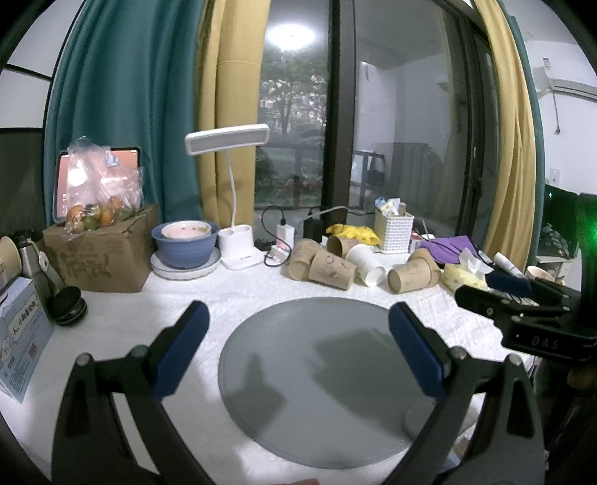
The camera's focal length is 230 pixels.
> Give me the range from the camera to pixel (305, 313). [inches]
about 15.1in
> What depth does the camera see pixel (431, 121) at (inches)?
about 31.4in
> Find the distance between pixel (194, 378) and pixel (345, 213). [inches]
about 25.6in
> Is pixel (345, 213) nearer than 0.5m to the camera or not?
no
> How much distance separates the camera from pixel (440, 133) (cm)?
about 83.9cm
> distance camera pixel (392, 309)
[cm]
about 10.6cm
